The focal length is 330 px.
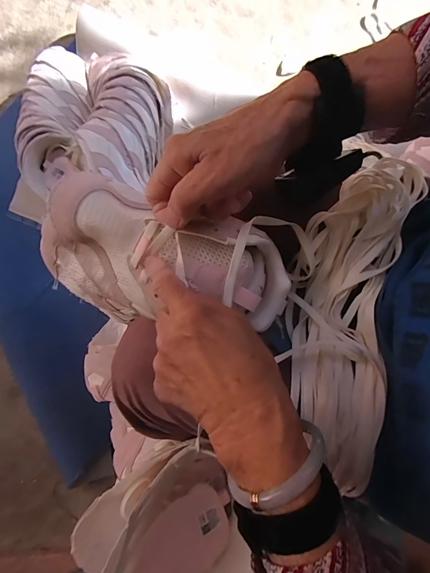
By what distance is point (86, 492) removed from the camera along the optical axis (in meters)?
0.689

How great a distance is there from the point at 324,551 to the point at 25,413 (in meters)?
0.724

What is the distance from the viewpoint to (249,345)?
8.14 inches

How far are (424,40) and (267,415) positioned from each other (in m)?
0.248

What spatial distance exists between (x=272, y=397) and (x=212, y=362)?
4.1cm

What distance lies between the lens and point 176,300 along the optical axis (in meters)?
0.217

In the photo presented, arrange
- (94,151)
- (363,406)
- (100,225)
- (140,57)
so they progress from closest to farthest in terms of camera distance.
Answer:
1. (100,225)
2. (363,406)
3. (94,151)
4. (140,57)

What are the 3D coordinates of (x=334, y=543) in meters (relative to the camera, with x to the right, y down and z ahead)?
(0.066, 0.141, 0.178)

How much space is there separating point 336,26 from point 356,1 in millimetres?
79

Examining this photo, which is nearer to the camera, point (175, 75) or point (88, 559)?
point (88, 559)

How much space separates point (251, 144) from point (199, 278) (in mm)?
116

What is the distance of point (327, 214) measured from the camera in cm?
30.9

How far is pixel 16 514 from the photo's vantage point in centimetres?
69.1

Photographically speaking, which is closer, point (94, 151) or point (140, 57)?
point (94, 151)

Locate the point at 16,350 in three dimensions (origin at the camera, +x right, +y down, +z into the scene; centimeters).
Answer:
(-39.3, 12.7, 64.2)

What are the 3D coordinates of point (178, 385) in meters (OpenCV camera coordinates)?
(-0.023, 0.063, 0.208)

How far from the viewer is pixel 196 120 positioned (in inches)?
32.01

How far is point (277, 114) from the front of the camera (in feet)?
0.665

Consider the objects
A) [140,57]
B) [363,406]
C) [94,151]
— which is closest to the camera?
[363,406]

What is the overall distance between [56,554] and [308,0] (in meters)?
1.477

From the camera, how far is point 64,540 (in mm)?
667

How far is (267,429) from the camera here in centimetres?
18.7

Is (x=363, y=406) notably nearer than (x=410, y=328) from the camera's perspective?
No
